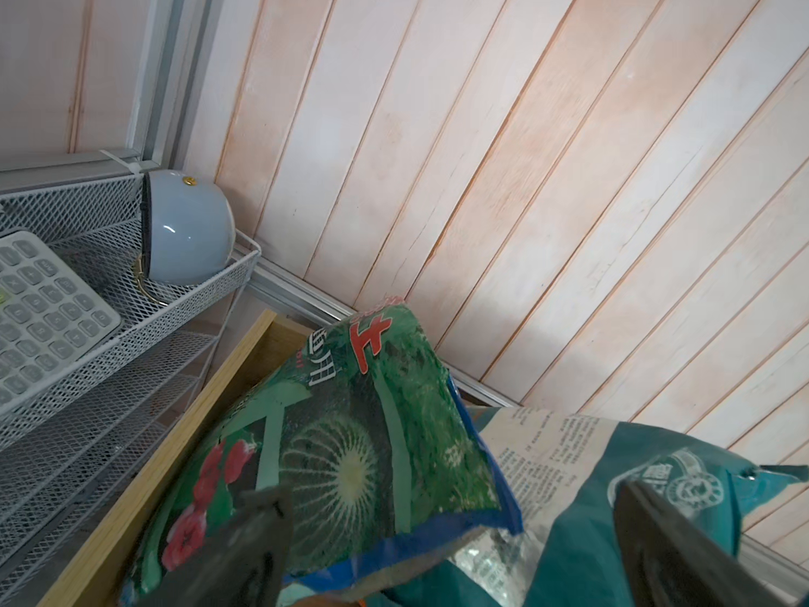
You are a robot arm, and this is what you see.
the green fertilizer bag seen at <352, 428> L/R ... left
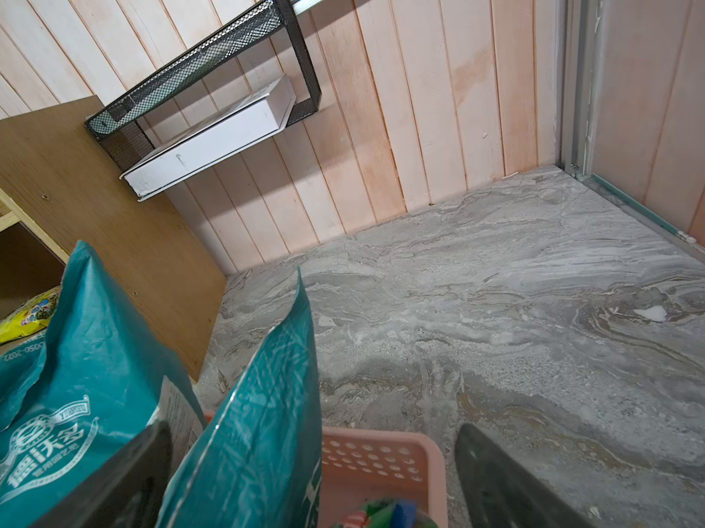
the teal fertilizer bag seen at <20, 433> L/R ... left
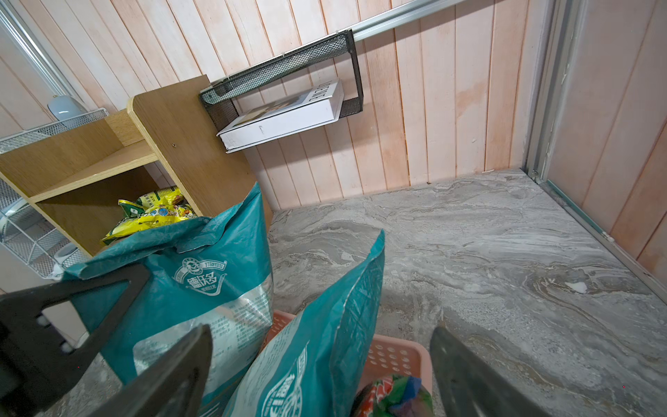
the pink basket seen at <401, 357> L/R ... right
